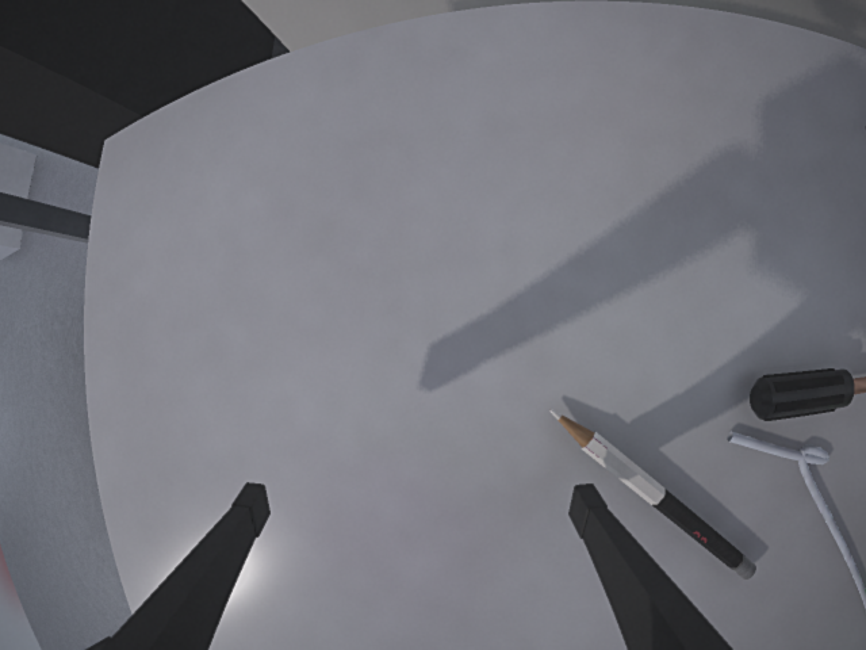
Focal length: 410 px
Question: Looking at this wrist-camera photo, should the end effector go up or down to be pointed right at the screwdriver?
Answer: Up

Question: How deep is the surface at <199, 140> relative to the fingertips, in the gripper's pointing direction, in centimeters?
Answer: 10.2 centimeters

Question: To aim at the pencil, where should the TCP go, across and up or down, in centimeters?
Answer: 8.9 centimeters to the right, 0.3 centimeters down

